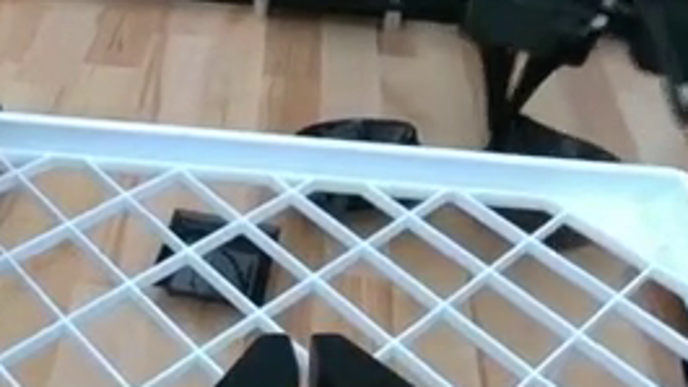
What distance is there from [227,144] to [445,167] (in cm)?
8.3

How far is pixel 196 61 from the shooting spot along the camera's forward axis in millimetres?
627

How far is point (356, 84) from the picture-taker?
631mm

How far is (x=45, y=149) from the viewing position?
0.31 meters

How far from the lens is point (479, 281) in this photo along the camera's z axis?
29.5 centimetres

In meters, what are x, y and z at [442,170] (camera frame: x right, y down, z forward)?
(0.036, -0.009, 0.326)

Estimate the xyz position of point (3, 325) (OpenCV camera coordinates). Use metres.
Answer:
(-0.179, 0.069, 0.420)

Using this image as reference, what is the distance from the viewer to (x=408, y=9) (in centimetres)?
69.8

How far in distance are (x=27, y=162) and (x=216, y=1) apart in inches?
16.11

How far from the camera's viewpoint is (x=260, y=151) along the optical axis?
1.055ft

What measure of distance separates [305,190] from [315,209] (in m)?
0.01

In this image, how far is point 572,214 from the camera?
0.33 meters

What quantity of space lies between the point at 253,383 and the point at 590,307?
1.425 feet

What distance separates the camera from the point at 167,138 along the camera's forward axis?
0.32 metres

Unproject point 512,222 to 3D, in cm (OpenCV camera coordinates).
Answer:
(6.2, 1.1, 33.0)

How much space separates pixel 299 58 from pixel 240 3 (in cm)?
8.9

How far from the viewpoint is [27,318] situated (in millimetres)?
427
